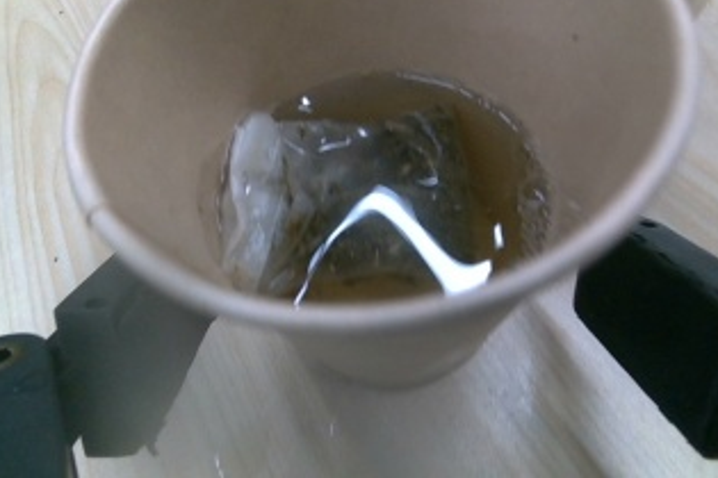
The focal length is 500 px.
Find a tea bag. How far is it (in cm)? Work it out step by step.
Position in the image: (308, 165)
Edge pixels: (219, 206), (470, 197)
Size in the image = √((470 - 219)² + (206 - 197)²) = 251 px
True size ≈ 4.6 cm
Distance = focal length · true size / size in the image = 500 · 4.6 / 251 = 9.2 cm
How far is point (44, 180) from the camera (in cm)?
16.2
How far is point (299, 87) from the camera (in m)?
0.10
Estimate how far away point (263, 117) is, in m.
0.09
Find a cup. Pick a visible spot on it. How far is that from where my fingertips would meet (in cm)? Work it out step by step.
Where the fingertips would meet: pixel (388, 242), depth ≈ 11.2 cm
Cup: pixel (541, 17), depth ≈ 7.8 cm
Ahead = object depth - fingertip depth = 7.8 - 11.2 = -3.4 cm
Right of the fingertips ≈ 2.2 cm
Down from the fingertips ≈ -3.8 cm
Total distance = √(ahead² + right² + down²) = √((-3.4)² + 2.2² + (-3.8)²) = 5.6 cm
